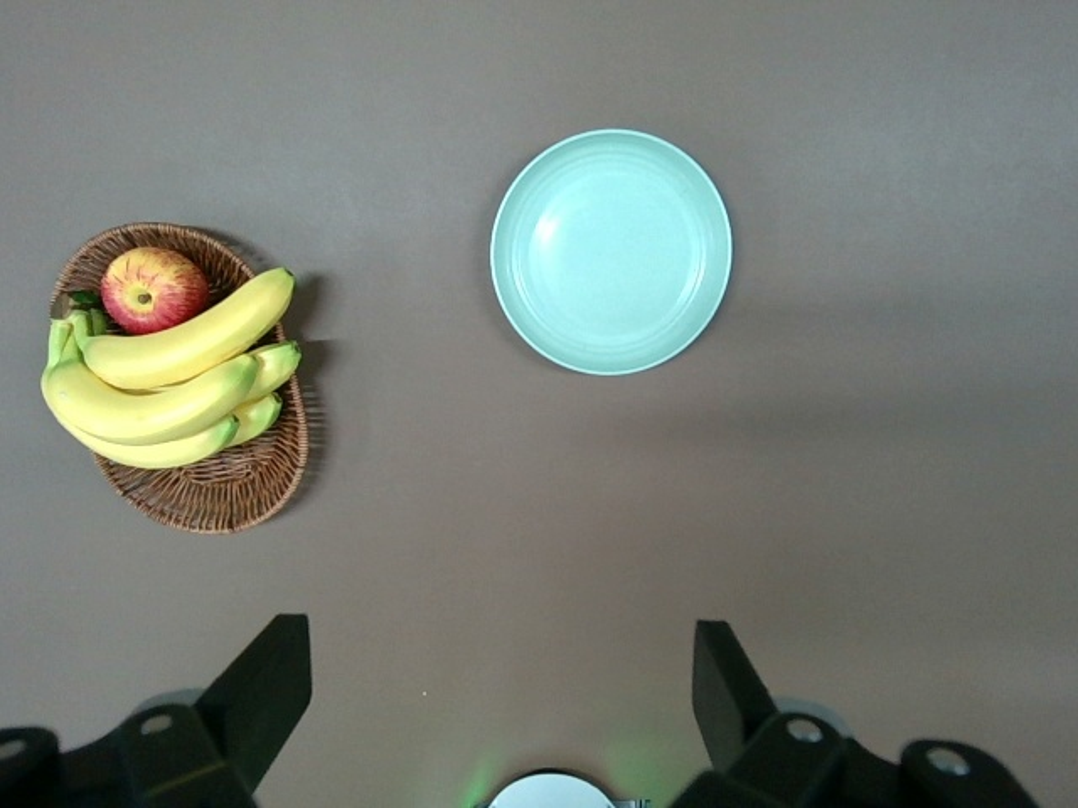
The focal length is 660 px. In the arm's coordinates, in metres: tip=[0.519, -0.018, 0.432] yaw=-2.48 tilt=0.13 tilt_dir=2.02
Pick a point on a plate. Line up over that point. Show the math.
Plate: pixel (612, 244)
Spot straight below the gripper: (545, 378)
Offset right in the picture ≈ 0.058 m
Offset up in the picture ≈ 0.116 m
Picture right, in the arm's axes = (cos(yaw), sin(yaw)) = (cos(-2.48), sin(-2.48)) = (-0.789, -0.614)
Picture up, in the arm's axes = (-sin(yaw), cos(yaw)) = (0.614, -0.789)
Move = offset right · picture right + offset up · picture up = 0.058 · (-0.789, -0.614) + 0.116 · (0.614, -0.789) = (0.025, -0.127) m
Goal = tip + move = (0.519, -0.018) + (0.025, -0.127) = (0.544, -0.145) m
Distance to move = √(0.025² + (-0.127)²) = 0.129 m
Lined up before moving (within 0.02 m)? 0.129 ≥ 0.02, so no
